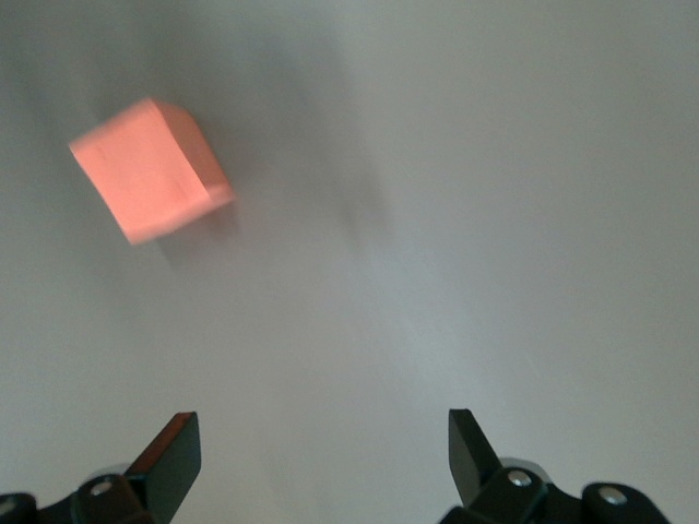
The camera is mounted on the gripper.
Q: Depth reading at the spot at (275, 326) (inches)?
A: around 13.1 inches
Q: Estimate the real-world distance between the spot at (110, 27) and the spot at (295, 30). (in inches)
A: around 4.9 inches
Q: What's the spatial distance between the spot at (131, 370) and the spot at (275, 326) (inches)?
A: around 4.9 inches
Q: Determine the distance from the spot at (321, 174) to the spot at (203, 283). (in inches)
A: around 4.8 inches
Q: Is the spot at (131, 370) at a shallower depth than the spot at (295, 30)? (yes/no)
A: no
Q: Distance to the spot at (151, 354) exceeds distance to the spot at (110, 27) by how much (inches)?
A: around 2.1 inches
Q: How far is the spot at (321, 174) from me, looking through this camera (inches)?
A: around 12.1 inches
Q: camera to the spot at (203, 283) distance pls
(in inches)
A: around 12.8 inches
